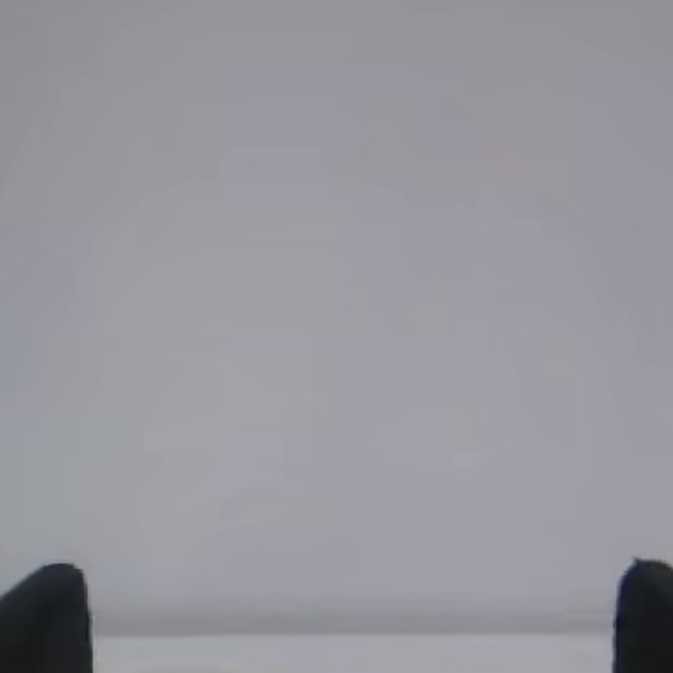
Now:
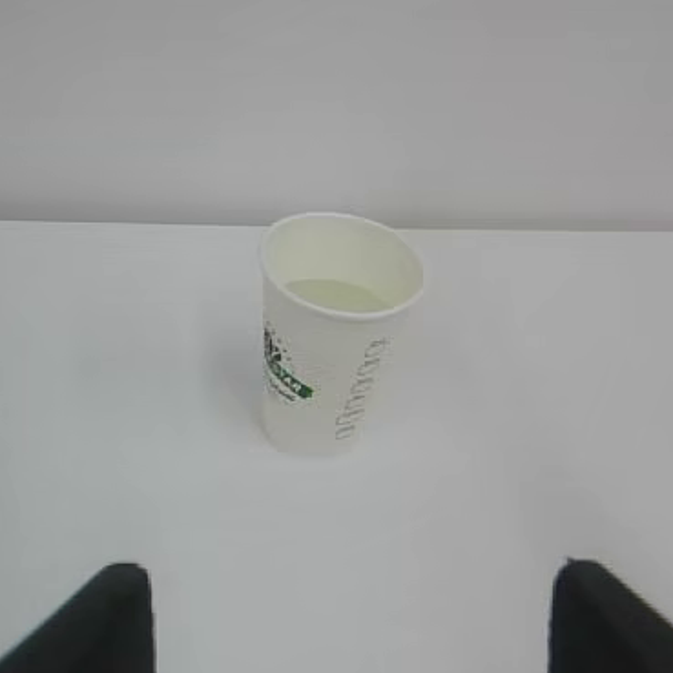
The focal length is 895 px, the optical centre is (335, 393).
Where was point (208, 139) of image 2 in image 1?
[13, 522]
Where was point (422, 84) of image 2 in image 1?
[315, 455]
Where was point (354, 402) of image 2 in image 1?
out of view
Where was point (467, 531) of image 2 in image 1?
out of view
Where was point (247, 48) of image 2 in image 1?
[78, 403]
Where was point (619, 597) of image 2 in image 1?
on the gripper
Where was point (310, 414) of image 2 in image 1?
out of view
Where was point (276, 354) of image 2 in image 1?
out of view
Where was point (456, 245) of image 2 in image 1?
[364, 668]
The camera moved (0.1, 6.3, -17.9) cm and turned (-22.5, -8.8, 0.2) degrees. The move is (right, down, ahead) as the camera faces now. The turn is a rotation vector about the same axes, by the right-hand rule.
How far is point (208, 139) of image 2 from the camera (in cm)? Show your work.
Same point in image 1: (13, 522)
Lens distortion: small
Corrected for the turn = (13, 522) rotated by (22.5, 8.8, -0.2) degrees = (158, 167)
Disparity in x = 158 − 208 = -50 px
Pixels from centre = 158 − 335 = -177 px
Depth = (focal length × move right − pixels from centre × move ahead) / disparity = (895 × 0.1 − (-177) × (-17.9)) / (-50) = (89.5 − 3168.3) / (-50) = -3078.8 / (-50) = 61.6 cm
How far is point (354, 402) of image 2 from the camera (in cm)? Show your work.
Same point in image 1: out of view, so can't triangulate
Depth ≈ 46.3 cm
